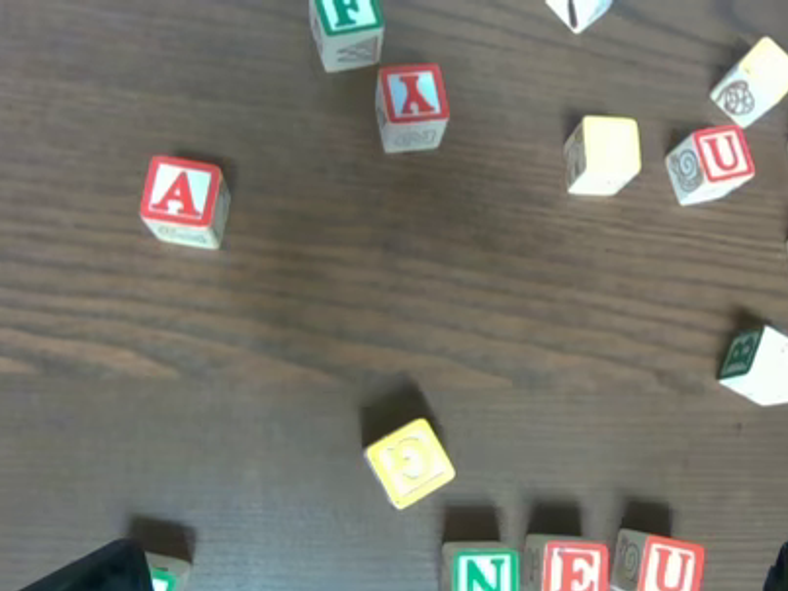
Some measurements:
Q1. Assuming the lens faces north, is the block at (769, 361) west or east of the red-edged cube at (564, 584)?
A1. East

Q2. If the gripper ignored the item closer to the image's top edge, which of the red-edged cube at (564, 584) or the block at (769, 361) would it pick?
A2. The red-edged cube

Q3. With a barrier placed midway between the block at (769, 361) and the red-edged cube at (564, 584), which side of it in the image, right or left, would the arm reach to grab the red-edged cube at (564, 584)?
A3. Left

